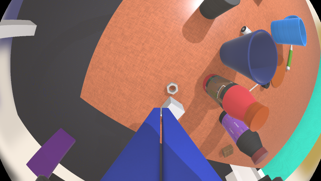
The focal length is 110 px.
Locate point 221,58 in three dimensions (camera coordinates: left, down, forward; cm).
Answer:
(-11.6, -6.1, 17.9)

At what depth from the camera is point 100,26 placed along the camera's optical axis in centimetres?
81.4

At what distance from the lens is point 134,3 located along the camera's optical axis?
0.498 ft

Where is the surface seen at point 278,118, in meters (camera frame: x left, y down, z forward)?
(-0.463, 0.110, 0.235)

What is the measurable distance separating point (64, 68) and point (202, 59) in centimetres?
148.1

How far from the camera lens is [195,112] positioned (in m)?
0.221

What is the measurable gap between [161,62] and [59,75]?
1.547 m

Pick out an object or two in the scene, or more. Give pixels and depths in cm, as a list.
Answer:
- block [174,107]: 18.2 cm
- cup [258,56]: 12.7 cm
- nut [172,91]: 20.0 cm
- coaster [279,72]: 17.8 cm
- cylinder [216,8]: 10.9 cm
- bottle [236,101]: 10.0 cm

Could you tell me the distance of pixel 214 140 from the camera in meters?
0.249

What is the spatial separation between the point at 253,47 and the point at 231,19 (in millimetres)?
75

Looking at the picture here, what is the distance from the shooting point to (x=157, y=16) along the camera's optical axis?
162 millimetres

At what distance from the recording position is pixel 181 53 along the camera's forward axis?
0.599 feet

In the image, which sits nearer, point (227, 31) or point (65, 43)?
point (227, 31)

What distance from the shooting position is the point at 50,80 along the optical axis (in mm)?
994

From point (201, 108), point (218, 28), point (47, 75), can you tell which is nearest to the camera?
point (218, 28)

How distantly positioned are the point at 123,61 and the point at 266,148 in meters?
0.692

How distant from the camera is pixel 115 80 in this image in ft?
0.659

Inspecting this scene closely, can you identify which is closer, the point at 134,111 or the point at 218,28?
the point at 218,28
